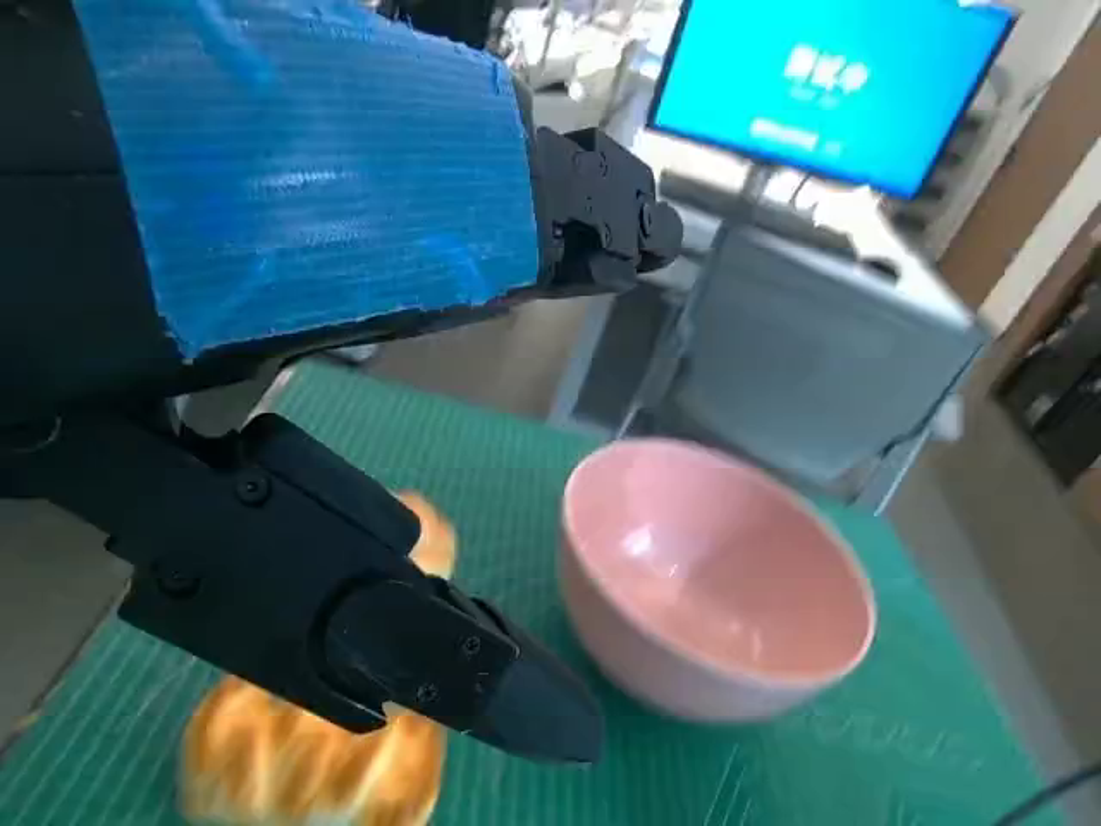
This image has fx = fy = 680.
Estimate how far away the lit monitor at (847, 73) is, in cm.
105.6
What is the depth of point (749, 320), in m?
1.15
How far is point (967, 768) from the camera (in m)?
0.43
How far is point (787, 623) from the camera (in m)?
0.44
